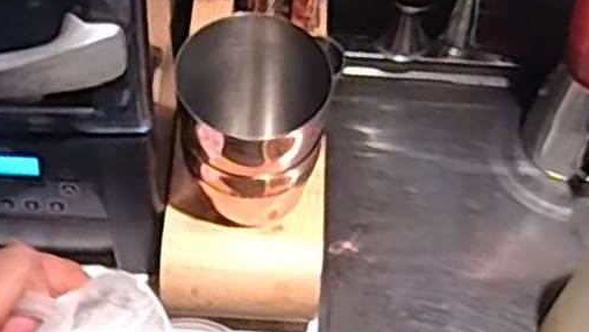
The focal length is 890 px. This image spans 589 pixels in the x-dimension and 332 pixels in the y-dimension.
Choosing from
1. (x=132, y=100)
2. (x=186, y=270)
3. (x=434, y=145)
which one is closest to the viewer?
(x=132, y=100)

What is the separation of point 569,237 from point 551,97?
0.112 meters

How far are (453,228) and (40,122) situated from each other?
1.124 ft

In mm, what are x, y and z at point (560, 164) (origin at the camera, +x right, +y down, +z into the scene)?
(218, -1, 731)

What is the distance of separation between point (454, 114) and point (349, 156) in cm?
10.9

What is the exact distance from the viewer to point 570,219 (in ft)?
2.339

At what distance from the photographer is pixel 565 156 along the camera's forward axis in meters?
0.722

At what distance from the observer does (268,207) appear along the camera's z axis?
1.894ft

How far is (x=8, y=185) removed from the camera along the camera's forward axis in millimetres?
560

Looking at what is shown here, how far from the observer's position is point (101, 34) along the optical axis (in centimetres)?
45.1

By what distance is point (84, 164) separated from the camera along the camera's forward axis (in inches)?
21.44

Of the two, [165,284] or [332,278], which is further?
[332,278]

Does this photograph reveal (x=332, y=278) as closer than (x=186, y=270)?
No

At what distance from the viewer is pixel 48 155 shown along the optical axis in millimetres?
539

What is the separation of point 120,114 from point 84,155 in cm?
4.0

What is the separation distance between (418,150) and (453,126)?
0.163 ft

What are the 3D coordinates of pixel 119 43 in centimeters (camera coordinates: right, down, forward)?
(-9.0, -6.2, 45.9)

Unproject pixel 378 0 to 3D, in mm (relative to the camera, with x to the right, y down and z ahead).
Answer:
(75, -146, 796)

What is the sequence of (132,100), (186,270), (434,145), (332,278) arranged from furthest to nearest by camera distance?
(434,145) → (332,278) → (186,270) → (132,100)

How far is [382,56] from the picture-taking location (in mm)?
791

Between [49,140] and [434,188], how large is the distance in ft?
1.071

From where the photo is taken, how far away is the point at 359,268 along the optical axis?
2.225 ft

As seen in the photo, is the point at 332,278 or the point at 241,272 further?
the point at 332,278
